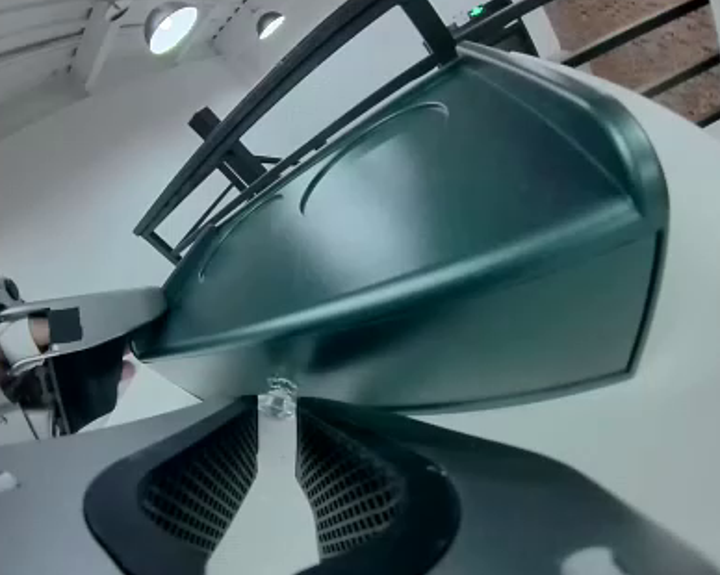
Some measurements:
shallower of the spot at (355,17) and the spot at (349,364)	The spot at (349,364).
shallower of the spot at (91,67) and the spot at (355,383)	The spot at (355,383).
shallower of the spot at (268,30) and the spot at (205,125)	The spot at (205,125).
